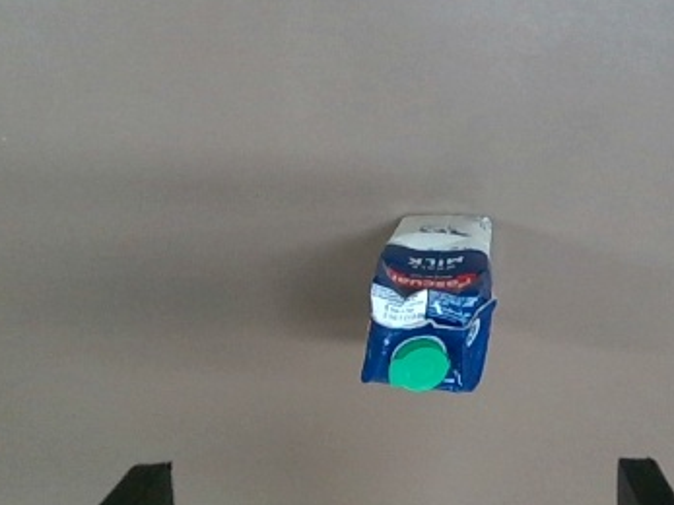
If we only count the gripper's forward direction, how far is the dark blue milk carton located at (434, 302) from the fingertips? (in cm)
The dark blue milk carton located at (434, 302) is 26.1 centimetres ahead.

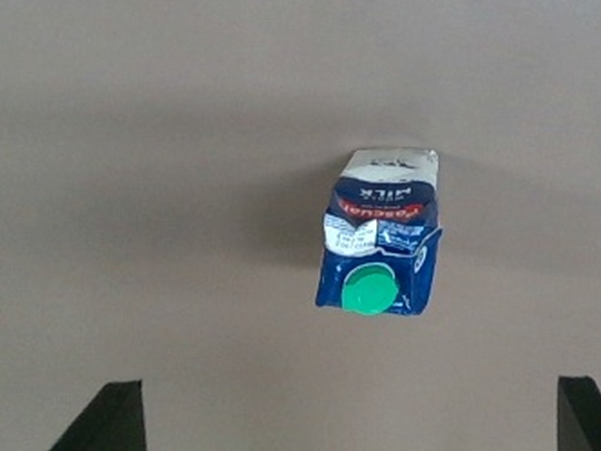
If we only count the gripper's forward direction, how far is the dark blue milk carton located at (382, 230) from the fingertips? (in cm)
The dark blue milk carton located at (382, 230) is 25.9 centimetres ahead.

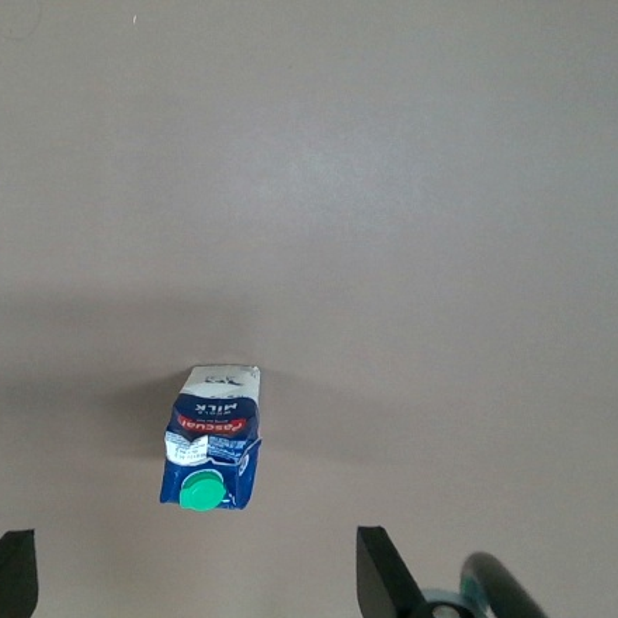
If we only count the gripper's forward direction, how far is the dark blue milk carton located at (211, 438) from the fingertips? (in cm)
The dark blue milk carton located at (211, 438) is 23.7 centimetres ahead.

